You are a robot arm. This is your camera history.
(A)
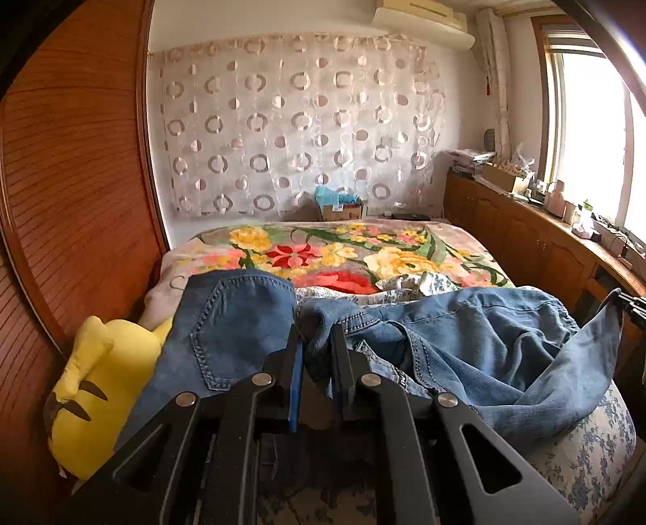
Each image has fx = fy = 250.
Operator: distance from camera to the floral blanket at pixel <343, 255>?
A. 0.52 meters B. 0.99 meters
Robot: B.
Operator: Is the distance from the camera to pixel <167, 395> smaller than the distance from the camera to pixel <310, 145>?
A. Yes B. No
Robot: A.
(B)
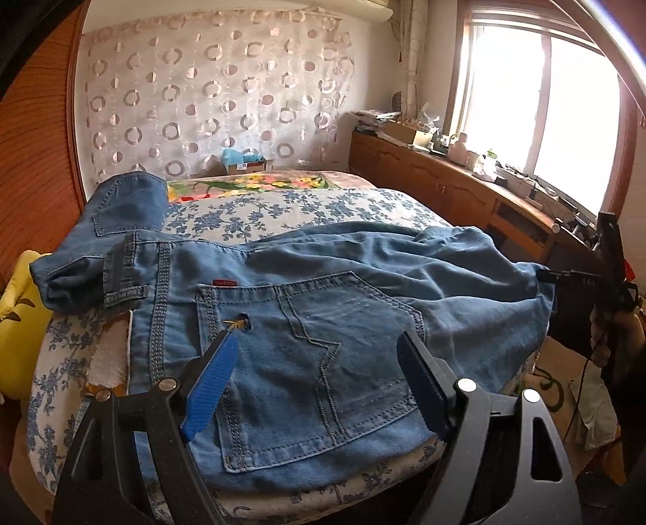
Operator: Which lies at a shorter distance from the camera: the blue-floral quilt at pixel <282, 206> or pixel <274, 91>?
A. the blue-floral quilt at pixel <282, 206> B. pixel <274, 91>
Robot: A.
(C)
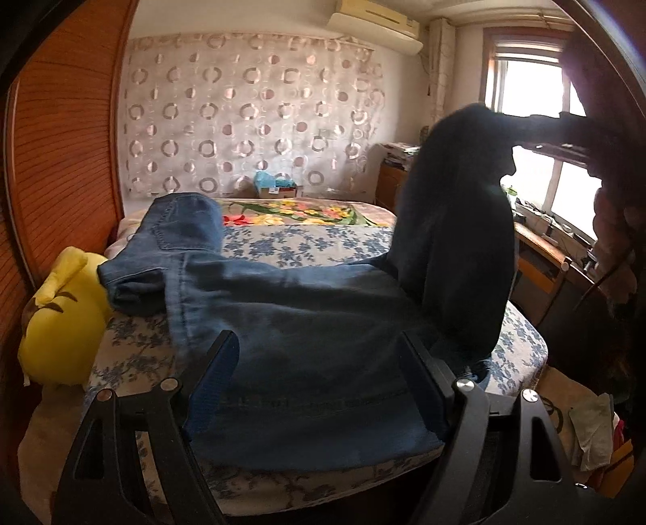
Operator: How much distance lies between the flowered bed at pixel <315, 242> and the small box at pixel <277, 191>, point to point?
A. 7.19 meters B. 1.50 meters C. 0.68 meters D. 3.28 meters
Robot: B.
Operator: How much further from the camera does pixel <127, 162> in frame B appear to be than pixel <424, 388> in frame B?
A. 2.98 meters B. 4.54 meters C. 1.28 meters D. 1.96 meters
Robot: C.
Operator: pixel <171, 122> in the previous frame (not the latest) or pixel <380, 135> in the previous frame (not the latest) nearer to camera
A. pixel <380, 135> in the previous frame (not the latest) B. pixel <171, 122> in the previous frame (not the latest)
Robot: B.
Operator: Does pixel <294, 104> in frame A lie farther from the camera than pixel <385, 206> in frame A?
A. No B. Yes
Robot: A.
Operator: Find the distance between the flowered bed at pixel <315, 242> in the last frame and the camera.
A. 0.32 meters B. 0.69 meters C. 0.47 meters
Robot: C.
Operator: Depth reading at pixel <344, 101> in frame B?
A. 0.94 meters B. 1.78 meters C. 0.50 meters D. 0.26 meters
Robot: B.
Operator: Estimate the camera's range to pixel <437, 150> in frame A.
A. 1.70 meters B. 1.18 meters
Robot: A.
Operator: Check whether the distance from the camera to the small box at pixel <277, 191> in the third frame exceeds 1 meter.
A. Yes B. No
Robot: A.
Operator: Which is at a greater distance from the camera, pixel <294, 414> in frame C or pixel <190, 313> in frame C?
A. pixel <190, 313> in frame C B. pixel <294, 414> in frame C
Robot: A.
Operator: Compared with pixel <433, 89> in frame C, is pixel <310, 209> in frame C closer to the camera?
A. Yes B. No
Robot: A.
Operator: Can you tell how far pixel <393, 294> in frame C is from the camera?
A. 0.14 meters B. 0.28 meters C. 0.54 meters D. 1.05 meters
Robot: B.
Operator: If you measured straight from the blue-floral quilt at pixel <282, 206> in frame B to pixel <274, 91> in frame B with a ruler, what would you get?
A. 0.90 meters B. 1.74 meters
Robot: B.
